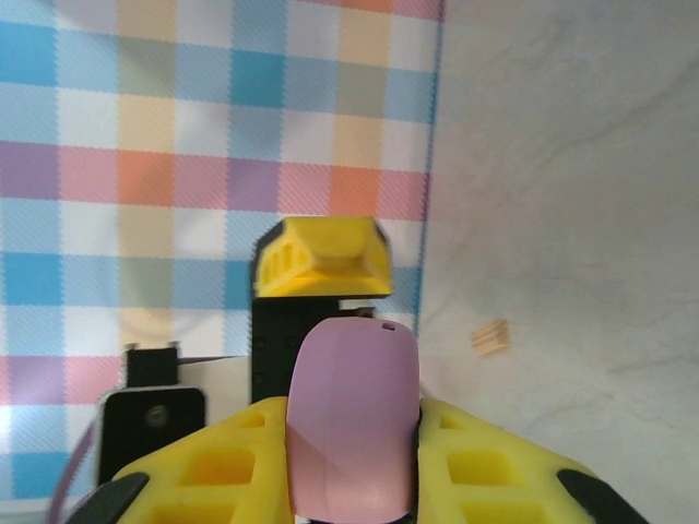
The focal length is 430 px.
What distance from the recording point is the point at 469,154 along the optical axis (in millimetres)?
581

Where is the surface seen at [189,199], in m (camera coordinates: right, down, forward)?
(-0.259, -0.108, 0.717)

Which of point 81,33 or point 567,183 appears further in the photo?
point 81,33

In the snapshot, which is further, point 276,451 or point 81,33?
point 81,33

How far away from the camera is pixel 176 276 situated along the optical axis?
73.2cm

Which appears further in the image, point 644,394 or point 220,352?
point 220,352

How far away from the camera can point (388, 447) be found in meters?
0.073

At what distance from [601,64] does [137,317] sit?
0.728 metres

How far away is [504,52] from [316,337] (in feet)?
1.722

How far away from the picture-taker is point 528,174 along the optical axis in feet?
1.457

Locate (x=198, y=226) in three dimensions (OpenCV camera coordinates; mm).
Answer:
(-247, -63, 725)

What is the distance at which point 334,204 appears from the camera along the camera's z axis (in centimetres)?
76.0

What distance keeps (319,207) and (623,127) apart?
0.502 meters

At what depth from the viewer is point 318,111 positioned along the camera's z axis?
733 millimetres

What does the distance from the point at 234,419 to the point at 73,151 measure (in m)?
0.755

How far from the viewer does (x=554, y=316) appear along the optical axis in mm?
394

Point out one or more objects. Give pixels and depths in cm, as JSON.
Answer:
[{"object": "tan block", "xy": [492, 336], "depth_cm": 48.8}, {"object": "pink case", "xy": [353, 420], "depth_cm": 7.6}]

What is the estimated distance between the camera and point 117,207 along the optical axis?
701mm
